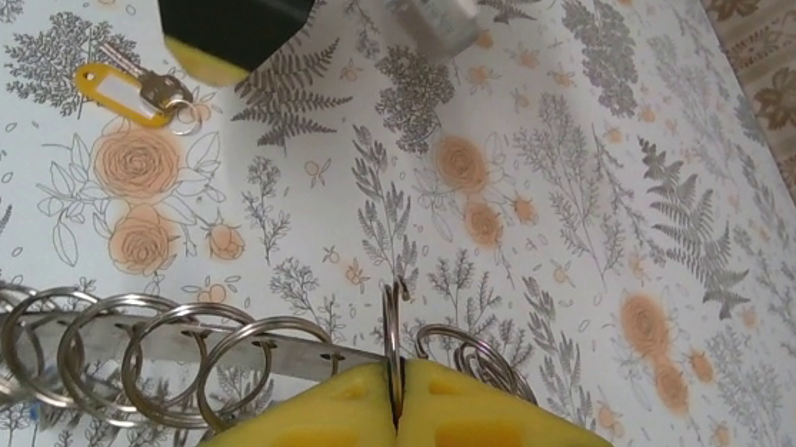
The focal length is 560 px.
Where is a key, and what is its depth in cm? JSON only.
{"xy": [162, 92], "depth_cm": 29.0}
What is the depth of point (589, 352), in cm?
35.4
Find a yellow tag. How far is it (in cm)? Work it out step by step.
Pixel: (102, 82)
Edge pixels: (78, 71), (171, 118)
Apparent size = sqrt((171 - 78)^2 + (118 - 71)^2) = 104 px
Real size ≈ 4.9 cm
Depth = focal length * real size / apparent size = 560 * 4.9 / 104 = 26.4 cm
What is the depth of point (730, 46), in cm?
63.5
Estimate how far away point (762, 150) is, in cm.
55.5
